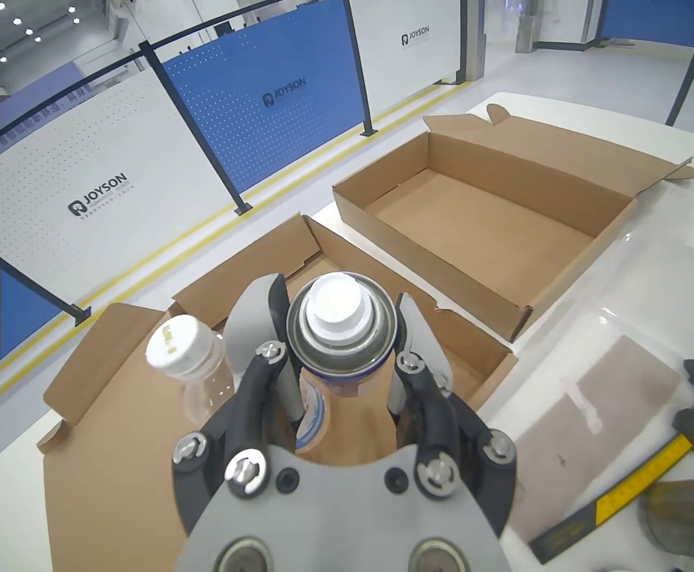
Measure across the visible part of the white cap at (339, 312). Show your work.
Real size ≈ 2.9 cm
Edge pixels: (339, 272), (339, 345)
Apparent size = 345 − 272 = 73 px
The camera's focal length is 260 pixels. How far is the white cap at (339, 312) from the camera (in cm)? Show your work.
Distance = focal length × real size / apparent size = 260 × 2.9 / 73 = 10.3 cm
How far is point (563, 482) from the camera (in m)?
0.191
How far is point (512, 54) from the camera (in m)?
3.022
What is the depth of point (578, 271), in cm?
25.6
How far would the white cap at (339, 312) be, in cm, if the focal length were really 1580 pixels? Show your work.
Distance = focal length × real size / apparent size = 1580 × 2.9 / 73 = 62.8 cm
